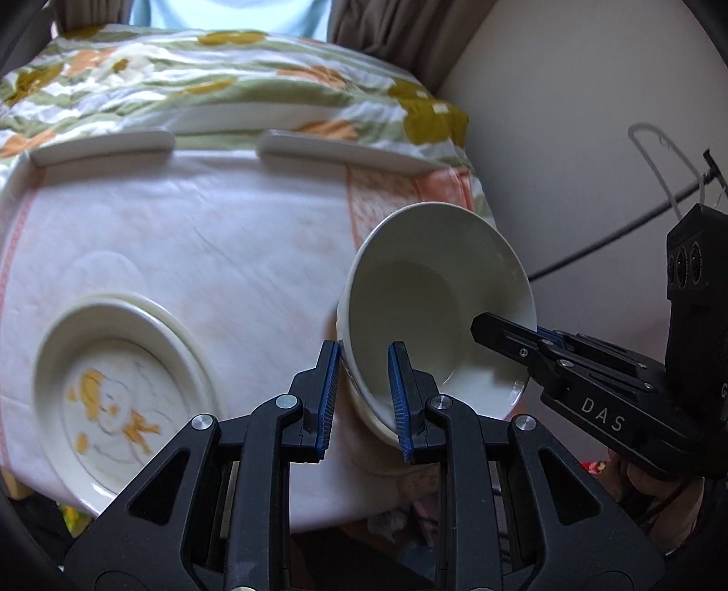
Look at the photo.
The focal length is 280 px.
From the camera, how far is the spot at (x=368, y=454)? No need to be exact.
Approximately 213 mm.
From the camera, how far is the spot at (x=249, y=127)? No need to be exact.
Approximately 533 mm.
From the camera, how far is the spot at (x=424, y=264)? No need to be exact.
Approximately 156 mm.
From the camera, how far is the spot at (x=173, y=207)? No need to be exact.
Approximately 233 mm.
From the camera, how far is the spot at (x=406, y=197)? No need to be exact.
Approximately 364 mm.
From the camera, how far is the spot at (x=262, y=286)? No need to be exact.
Approximately 243 mm.
From the camera, how far is the spot at (x=554, y=216)? No need to be exact.
Approximately 661 mm.
